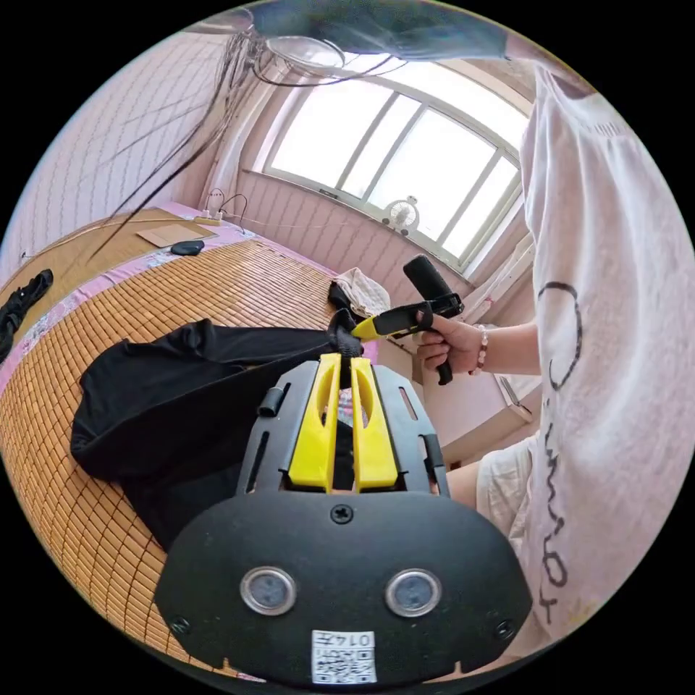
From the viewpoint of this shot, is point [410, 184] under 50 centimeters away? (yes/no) No
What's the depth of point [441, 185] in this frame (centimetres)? 130.6 centimeters
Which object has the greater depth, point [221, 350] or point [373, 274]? Point [373, 274]
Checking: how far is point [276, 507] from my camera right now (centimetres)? 4.6 centimeters
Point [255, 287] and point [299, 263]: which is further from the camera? Point [299, 263]
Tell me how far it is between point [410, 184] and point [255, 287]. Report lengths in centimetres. 160.9 centimeters
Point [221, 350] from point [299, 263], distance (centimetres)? 81.8 centimeters
